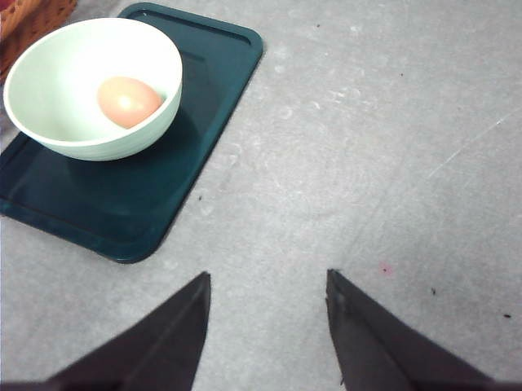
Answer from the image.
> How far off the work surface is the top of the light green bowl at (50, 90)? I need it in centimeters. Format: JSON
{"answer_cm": 6.5}
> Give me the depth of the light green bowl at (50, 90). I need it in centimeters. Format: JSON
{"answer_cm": 31.1}
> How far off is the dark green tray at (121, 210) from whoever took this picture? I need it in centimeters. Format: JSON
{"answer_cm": 29.9}
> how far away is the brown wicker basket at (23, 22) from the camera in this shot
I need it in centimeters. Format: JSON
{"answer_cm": 33.4}
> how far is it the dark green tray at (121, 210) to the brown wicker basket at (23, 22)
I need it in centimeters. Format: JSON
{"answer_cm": 20.3}
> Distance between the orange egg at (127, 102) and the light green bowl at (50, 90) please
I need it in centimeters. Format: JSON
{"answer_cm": 6.6}
